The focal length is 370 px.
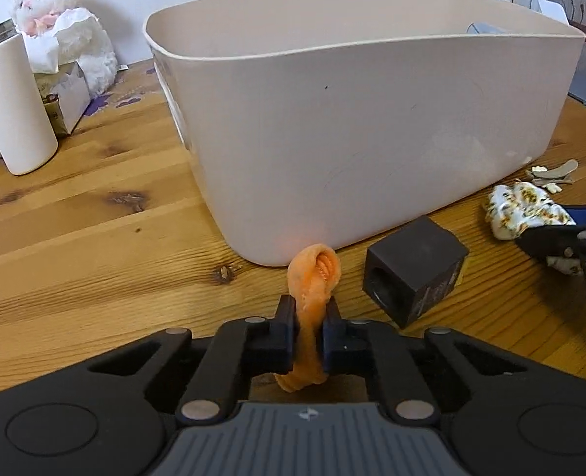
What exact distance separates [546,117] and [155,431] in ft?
0.886

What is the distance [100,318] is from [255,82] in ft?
0.488

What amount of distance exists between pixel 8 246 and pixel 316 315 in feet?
0.818

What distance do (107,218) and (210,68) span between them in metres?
0.171

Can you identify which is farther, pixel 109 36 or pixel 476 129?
pixel 109 36

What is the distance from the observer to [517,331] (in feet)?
0.504

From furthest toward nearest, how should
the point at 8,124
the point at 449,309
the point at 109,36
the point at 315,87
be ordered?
the point at 109,36 → the point at 8,124 → the point at 449,309 → the point at 315,87

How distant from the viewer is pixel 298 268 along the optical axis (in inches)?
5.36

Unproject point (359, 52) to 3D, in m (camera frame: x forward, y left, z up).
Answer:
(0.109, -0.022, 0.061)

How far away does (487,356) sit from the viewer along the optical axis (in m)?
0.079

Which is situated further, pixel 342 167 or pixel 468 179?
pixel 468 179

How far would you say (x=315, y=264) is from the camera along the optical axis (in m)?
0.137

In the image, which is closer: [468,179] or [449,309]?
[449,309]

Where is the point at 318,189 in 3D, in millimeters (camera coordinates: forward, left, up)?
(151, -11, 20)

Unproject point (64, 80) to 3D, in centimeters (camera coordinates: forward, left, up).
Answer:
(32.7, 26.2, 17.3)

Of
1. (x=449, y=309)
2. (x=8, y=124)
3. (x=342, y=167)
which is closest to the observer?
(x=342, y=167)

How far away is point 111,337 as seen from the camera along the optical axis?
0.168 meters

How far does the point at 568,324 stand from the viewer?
150 millimetres

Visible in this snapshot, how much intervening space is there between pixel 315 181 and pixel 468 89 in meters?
0.082

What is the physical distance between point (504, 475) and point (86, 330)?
0.194 metres

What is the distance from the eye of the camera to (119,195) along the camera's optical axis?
9.96 inches

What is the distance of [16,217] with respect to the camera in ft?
0.803

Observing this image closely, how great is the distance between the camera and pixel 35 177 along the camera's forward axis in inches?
11.29
